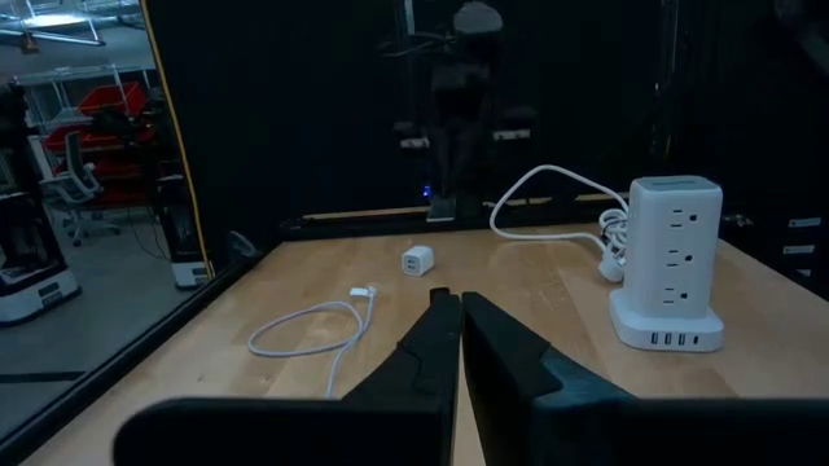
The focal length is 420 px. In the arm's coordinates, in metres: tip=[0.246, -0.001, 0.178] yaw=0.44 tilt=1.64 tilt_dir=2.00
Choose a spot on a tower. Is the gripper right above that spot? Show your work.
Tower: at (670, 263)
Spot straight below the gripper: below the picture
Offset right in the picture ~ 0.209 m
Offset up in the picture ~ 0.254 m
Picture right, in the arm's axes = (cos(yaw), sin(yaw)) = (cos(0.44), sin(0.44)) = (0.905, 0.426)
Picture up, in the arm's axes = (-sin(yaw), cos(yaw)) = (-0.426, 0.905)
Move = offset right * picture right + offset up * picture up = 0.209 * (0.905, 0.426) + 0.254 * (-0.426, 0.905) = (0.081, 0.319) m
New position = tip + move = (0.246, -0.001) + (0.081, 0.319) = (0.327, 0.318) m
Distance to move = sqrt(0.081**2 + 0.319**2) = 0.329 m
Lined up (within 0.02 m)? 0.329 >= 0.02, so no
